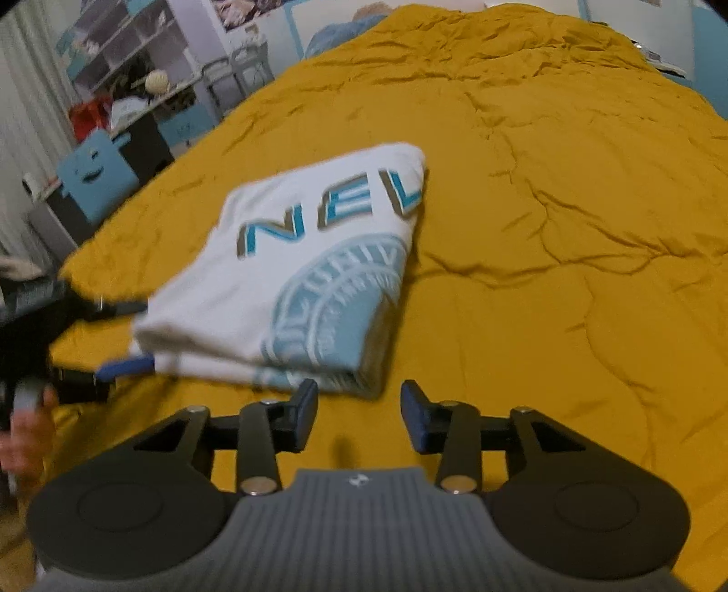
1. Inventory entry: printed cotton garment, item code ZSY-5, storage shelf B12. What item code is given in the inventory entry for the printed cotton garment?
The item code is ZSY-5.
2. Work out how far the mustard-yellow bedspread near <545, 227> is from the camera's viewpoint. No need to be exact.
275 millimetres
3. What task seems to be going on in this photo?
A white garment with printed lettering seems to be being folded on a yellow cloth.
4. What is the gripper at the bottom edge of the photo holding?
It is not holding anything; its jaws are open and empty.
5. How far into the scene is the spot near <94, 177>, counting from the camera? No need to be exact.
1324 millimetres
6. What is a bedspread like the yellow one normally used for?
Covering a bed
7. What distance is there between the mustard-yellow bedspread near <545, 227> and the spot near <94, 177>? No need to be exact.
2036 millimetres
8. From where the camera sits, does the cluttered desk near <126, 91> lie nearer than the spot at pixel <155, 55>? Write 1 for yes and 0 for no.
0
